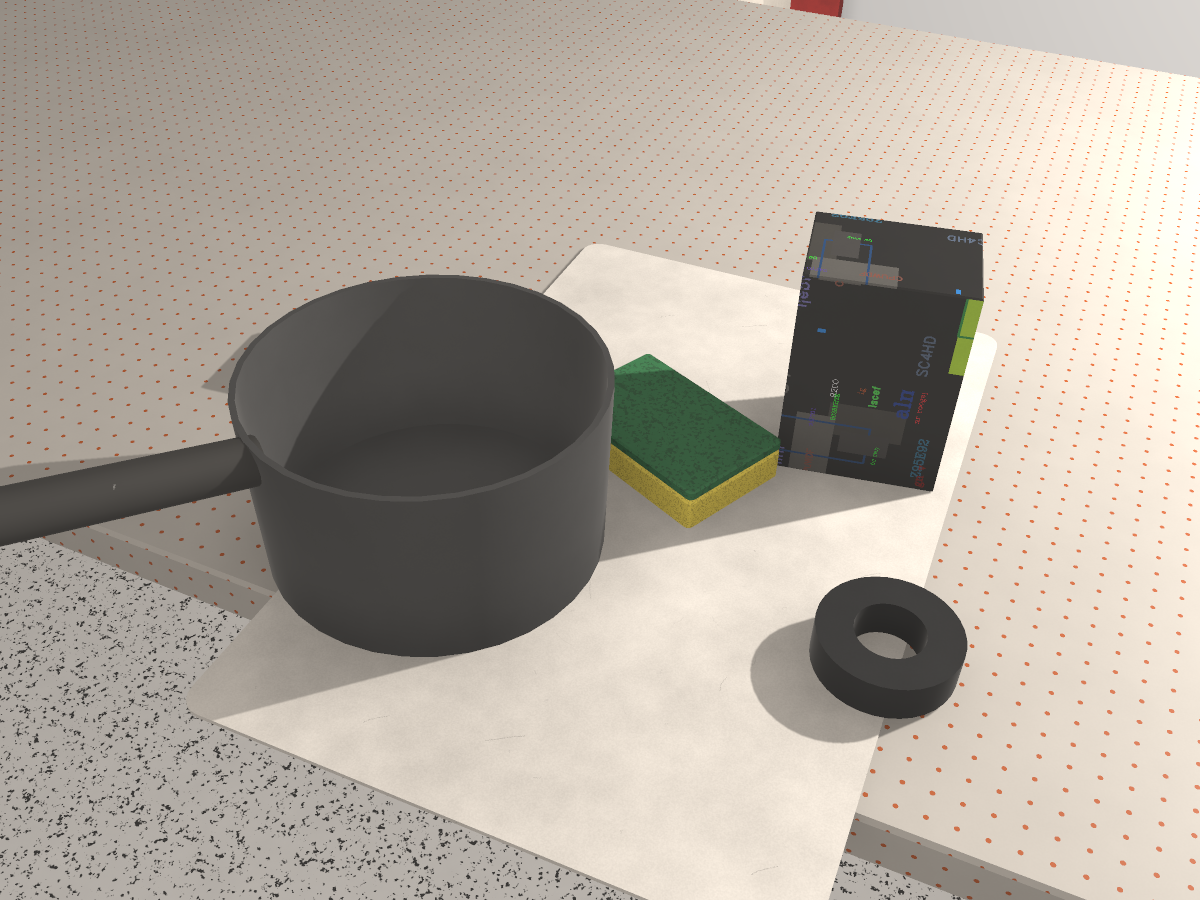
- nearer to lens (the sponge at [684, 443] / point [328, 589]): Point [328, 589]
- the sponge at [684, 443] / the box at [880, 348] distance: 10.8 cm
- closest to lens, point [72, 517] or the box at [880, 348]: Point [72, 517]
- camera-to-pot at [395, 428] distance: 63.6 cm
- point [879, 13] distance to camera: 311.9 cm
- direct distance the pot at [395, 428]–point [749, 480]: 19.3 cm
